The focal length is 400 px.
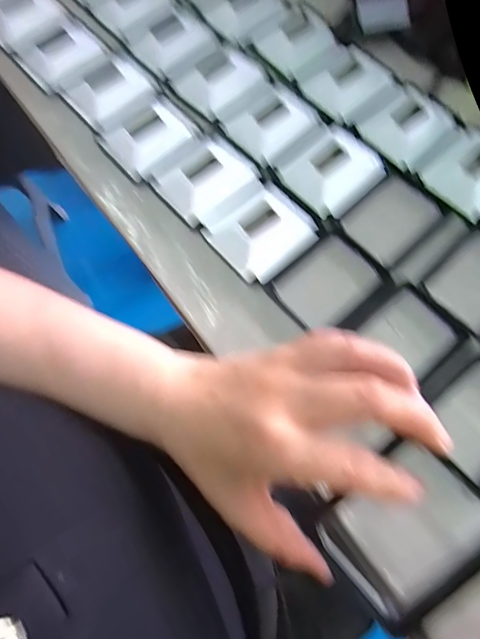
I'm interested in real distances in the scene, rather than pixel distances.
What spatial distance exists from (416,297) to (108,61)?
0.351m

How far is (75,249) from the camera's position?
1.248 m

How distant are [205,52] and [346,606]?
1.745ft

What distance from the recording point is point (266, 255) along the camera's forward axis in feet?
1.020

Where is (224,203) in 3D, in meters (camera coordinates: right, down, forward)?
(-0.013, -0.095, 0.329)

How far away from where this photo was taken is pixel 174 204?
1.090 feet

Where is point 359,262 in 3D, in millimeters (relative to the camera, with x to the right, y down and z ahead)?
(95, -45, 319)

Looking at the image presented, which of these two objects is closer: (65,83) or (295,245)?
(295,245)

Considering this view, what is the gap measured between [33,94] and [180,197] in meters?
0.409

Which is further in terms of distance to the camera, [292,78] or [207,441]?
[292,78]

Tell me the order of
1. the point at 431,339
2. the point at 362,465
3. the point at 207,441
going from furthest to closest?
the point at 431,339 → the point at 207,441 → the point at 362,465

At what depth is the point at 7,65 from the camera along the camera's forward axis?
1.769 feet

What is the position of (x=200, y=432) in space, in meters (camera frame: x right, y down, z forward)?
(-0.019, 0.055, 0.195)

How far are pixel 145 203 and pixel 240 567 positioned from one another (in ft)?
1.022

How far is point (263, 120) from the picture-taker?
1.146 ft

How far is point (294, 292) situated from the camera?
30.9 centimetres

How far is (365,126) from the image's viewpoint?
0.356 m

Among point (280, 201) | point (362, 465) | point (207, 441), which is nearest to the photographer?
point (362, 465)

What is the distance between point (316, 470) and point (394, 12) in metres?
0.413

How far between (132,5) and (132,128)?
153mm

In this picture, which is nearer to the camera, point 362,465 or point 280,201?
point 362,465

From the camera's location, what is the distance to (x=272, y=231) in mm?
315

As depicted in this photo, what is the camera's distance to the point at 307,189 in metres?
0.328
